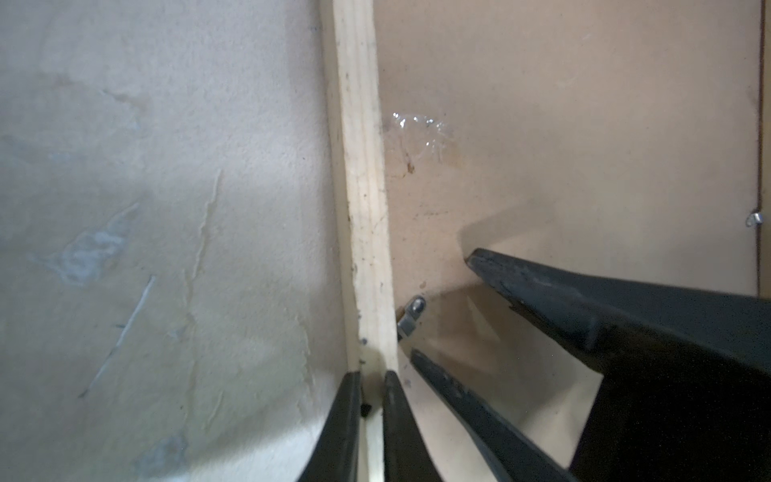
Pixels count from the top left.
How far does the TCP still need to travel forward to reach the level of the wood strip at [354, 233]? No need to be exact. 0.02 m.
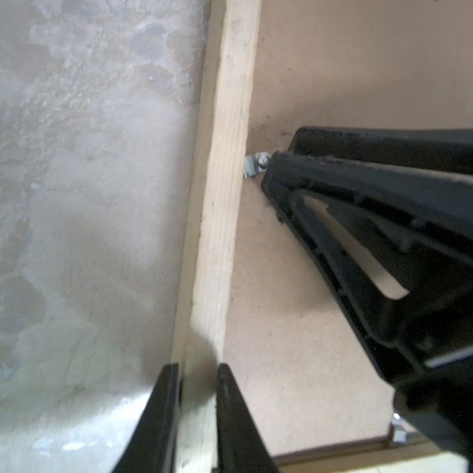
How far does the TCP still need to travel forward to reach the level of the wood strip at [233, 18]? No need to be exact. 0.06 m.
